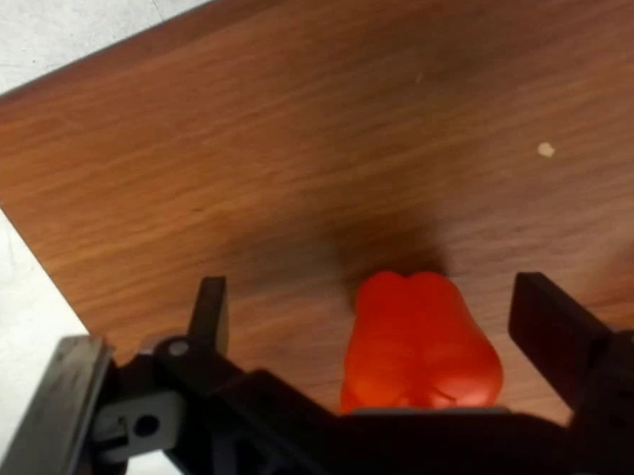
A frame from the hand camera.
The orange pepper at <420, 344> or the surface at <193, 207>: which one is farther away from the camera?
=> The surface at <193, 207>.
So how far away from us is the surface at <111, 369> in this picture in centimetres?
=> About 10.6 cm.
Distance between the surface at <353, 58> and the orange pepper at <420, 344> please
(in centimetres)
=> About 9.1 cm.
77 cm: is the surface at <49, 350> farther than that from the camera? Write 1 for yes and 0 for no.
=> 1
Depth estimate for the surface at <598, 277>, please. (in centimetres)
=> About 20.2 cm.
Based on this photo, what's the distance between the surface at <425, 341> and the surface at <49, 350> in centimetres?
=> About 128.9 cm.
